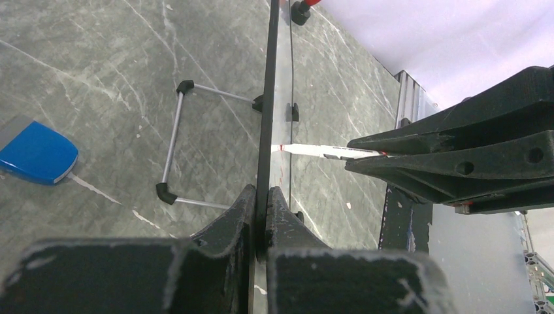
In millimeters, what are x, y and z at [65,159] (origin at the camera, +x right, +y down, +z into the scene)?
(-178, 1, 236)

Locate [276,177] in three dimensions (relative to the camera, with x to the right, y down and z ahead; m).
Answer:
(0.000, 0.011, 0.164)

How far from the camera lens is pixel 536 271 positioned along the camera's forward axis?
704 mm

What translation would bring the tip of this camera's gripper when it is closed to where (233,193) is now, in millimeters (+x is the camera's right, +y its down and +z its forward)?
(-44, 24, 182)

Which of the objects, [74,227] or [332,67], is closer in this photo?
[74,227]

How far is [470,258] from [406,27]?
0.536 metres

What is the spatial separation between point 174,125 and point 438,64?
2.249 ft

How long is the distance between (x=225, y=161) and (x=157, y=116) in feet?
0.301

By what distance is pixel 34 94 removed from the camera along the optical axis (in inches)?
10.16

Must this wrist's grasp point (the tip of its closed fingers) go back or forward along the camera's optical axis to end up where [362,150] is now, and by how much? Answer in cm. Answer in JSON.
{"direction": "forward", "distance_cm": 6.7}

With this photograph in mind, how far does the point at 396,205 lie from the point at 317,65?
296 mm

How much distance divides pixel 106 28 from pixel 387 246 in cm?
48.6

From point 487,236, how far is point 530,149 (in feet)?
2.119

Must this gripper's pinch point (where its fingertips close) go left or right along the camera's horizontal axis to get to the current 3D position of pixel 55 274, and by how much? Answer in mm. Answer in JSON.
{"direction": "left", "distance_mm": 19}

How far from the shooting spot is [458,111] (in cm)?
18.0

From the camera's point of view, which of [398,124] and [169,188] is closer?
[169,188]

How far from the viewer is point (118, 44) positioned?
324 mm

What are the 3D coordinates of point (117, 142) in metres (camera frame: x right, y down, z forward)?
(-0.159, -0.017, 0.281)

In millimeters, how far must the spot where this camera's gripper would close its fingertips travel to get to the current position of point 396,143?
115

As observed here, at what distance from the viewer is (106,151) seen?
0.273 m

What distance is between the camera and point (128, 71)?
1.040 feet

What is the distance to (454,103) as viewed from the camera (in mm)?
768

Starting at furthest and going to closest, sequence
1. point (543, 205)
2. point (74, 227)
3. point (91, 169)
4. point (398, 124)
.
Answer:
point (398, 124) → point (91, 169) → point (74, 227) → point (543, 205)

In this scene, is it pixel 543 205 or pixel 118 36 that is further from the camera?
pixel 118 36

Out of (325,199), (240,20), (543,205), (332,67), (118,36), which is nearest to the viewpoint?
(543,205)

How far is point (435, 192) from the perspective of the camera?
0.211 metres

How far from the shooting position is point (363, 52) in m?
0.662
